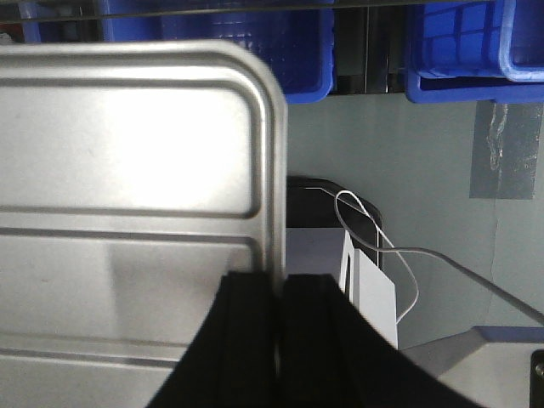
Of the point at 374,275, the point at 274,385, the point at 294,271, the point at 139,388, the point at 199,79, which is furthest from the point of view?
the point at 374,275

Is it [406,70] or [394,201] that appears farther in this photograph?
[394,201]

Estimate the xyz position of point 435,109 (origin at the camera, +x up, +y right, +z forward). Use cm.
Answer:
(18.2, 37.1, 96.3)

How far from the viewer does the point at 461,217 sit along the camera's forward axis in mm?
1003

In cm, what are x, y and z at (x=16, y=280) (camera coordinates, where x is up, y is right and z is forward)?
(-3.1, -8.8, 14.6)

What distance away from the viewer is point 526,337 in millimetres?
295

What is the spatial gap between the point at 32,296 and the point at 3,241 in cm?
2.1

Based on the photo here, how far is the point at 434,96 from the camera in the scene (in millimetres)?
628

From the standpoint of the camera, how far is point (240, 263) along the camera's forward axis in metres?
0.131

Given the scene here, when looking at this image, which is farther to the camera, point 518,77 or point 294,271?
point 294,271

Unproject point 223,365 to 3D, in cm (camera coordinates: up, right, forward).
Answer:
(-3.4, -1.0, 8.2)

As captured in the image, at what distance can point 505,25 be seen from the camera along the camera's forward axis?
44.1 centimetres

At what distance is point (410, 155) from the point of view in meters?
0.984

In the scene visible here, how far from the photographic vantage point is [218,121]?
124 millimetres

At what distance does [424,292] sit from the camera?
3.574ft

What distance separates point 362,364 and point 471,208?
3.361 ft

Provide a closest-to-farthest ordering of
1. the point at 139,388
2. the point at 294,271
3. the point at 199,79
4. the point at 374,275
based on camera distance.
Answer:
the point at 199,79 → the point at 139,388 → the point at 294,271 → the point at 374,275

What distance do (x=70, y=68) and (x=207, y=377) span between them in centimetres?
9.8

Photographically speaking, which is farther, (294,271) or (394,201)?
(394,201)

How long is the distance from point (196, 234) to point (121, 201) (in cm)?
2.7

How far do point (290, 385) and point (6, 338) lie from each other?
0.125 m

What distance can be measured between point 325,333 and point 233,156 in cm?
5.8

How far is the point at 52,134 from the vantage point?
13.3 cm
